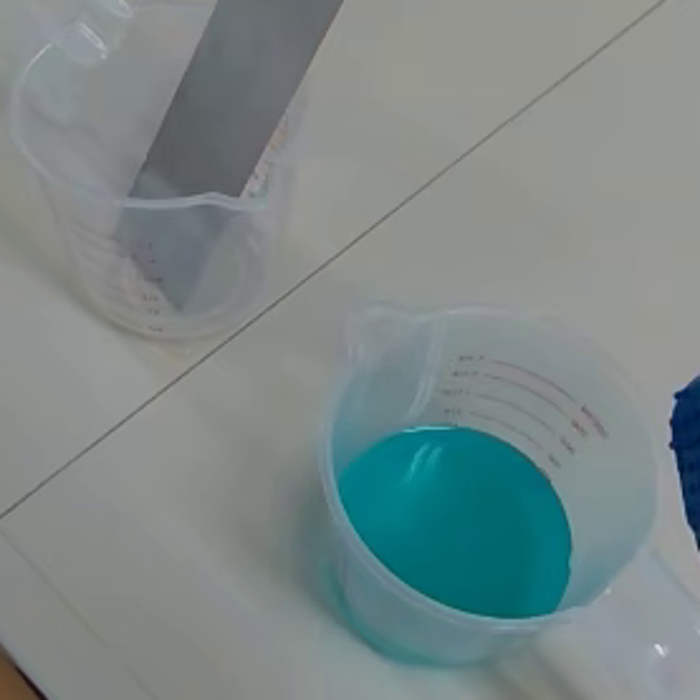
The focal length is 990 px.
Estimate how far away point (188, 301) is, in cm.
34.9
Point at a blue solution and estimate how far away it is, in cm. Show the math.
Pixel: (458, 514)
Endpoints: (354, 463), (569, 570)
Span in pixels = sqrt((569 - 354)^2 + (570 - 463)^2) = 240 px
Physical span ≈ 7.7 cm
Depth = focal length * physical span / span in pixels = 990 * 7.7 / 240 = 31.8 cm
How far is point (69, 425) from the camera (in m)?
0.347
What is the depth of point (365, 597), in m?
0.279
